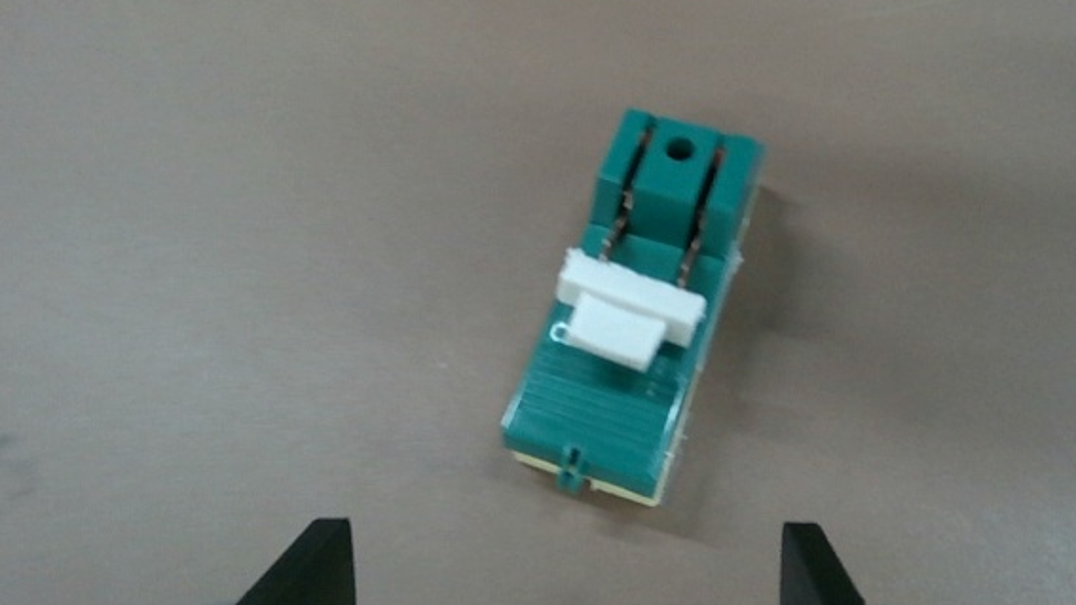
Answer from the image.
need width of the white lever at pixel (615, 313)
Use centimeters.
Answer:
Approximately 2.4 cm.
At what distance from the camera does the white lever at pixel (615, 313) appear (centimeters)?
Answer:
It's about 19.0 cm away.
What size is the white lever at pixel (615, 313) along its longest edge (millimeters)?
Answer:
Best guess, 37 mm.
